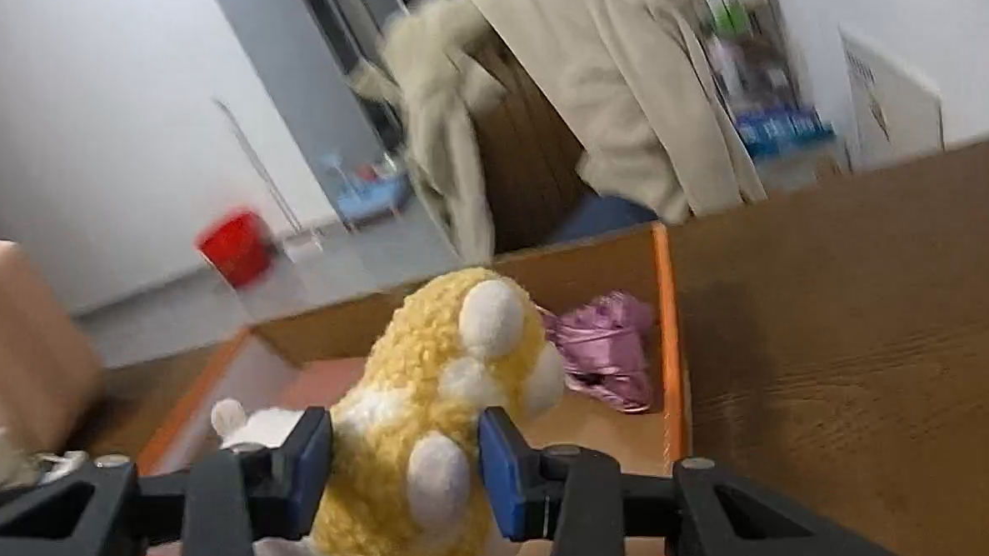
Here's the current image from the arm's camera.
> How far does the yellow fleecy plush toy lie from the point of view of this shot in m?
0.13 m
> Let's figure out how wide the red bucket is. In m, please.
0.32 m
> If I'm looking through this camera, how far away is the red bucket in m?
2.95 m
